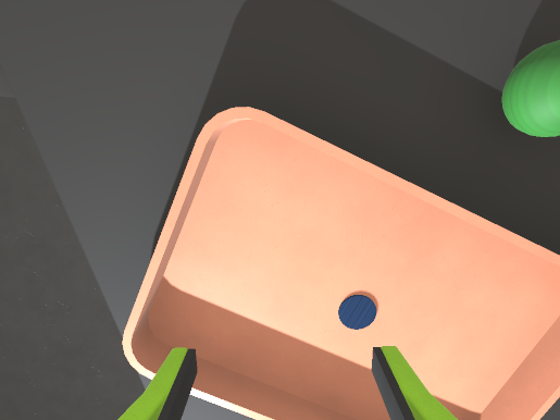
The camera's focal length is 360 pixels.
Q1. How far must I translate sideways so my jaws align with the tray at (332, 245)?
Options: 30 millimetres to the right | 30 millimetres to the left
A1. 30 millimetres to the right

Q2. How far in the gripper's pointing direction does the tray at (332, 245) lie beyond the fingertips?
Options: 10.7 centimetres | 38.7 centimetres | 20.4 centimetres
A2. 10.7 centimetres

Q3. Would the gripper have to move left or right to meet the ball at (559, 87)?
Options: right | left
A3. right

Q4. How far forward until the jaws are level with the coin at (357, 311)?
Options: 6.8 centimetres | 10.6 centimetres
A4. 10.6 centimetres

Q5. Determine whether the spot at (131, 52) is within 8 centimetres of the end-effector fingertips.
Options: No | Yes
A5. No

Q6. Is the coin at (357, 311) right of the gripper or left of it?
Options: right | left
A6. right

